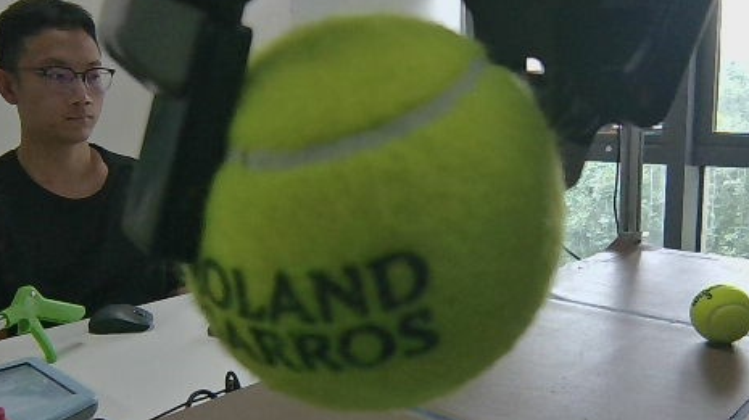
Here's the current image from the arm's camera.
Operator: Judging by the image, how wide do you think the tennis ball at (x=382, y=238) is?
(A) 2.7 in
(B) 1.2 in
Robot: (A)
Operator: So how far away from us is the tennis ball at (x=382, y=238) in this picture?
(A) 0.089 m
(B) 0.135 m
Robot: (B)
